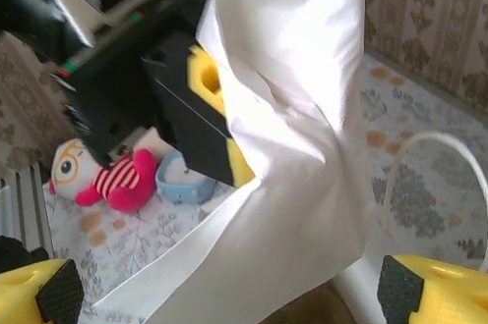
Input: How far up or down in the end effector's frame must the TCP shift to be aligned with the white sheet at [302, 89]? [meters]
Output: up by 0.028
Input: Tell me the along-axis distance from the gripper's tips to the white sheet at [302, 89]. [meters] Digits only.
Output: 0.055
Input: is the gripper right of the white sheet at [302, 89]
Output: no
